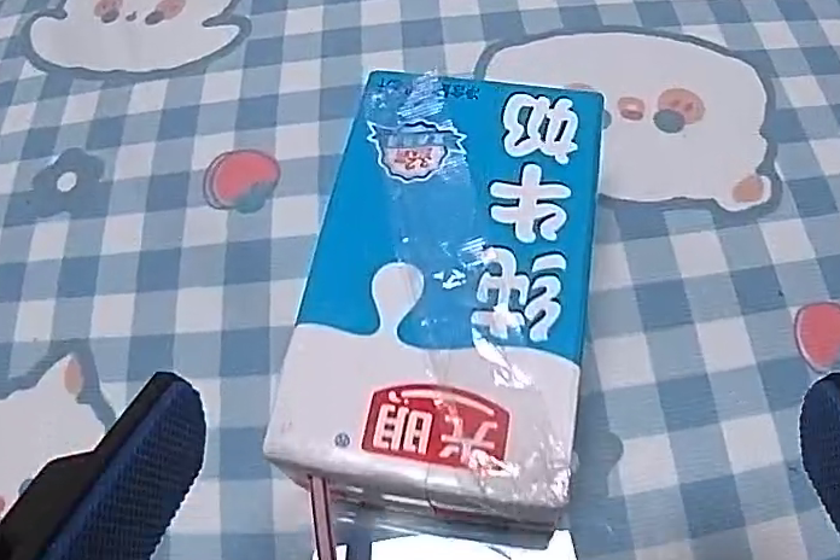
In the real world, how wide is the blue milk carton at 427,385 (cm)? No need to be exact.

6 cm

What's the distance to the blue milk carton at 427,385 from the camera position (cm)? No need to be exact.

15 cm

